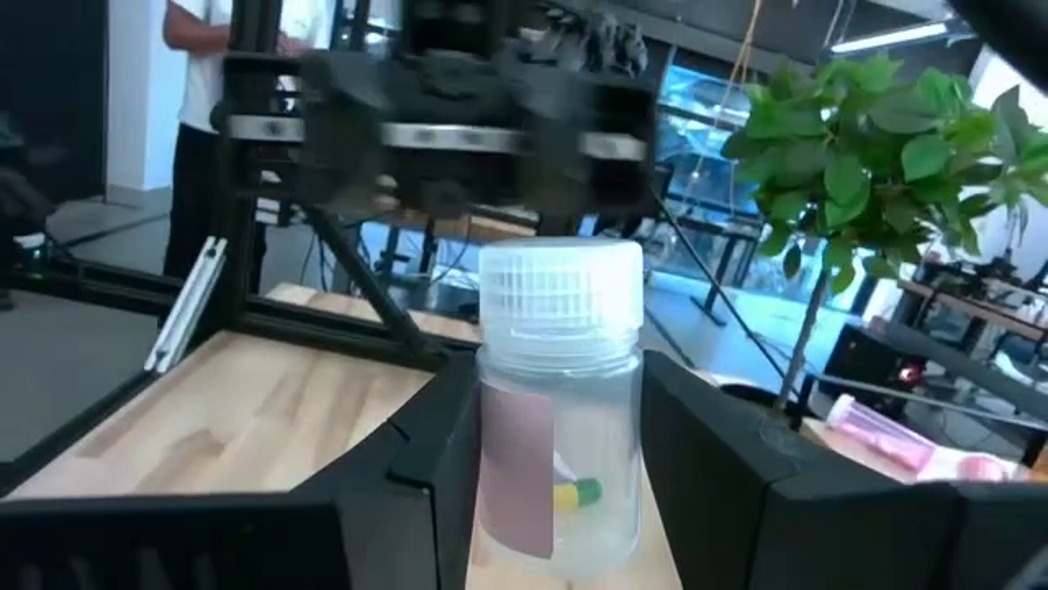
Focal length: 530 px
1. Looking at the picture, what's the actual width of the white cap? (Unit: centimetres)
1.7 cm
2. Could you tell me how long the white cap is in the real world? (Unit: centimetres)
2.9 cm
